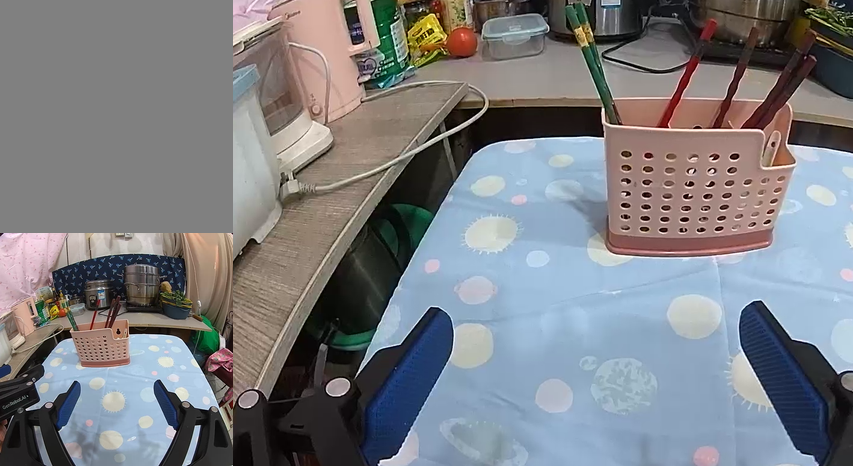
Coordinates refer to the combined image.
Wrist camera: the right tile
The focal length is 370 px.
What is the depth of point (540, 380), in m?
0.275
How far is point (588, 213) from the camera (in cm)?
43.3
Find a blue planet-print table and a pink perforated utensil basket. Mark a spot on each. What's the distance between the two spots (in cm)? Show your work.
Blue planet-print table: at (629, 388), depth ≈ 26.7 cm
Pink perforated utensil basket: at (692, 189), depth ≈ 32.4 cm
Gap across the image ≈ 17.1 cm
Depth gap = 32.4 - 26.7 = 5.7 cm
Straight-line distance = √(gap across the image² + depth gap²) = √(17.1² + 5.7²) = 18.0 cm
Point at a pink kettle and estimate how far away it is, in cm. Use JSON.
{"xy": [333, 44], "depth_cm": 47.6}
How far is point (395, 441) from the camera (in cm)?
6.6
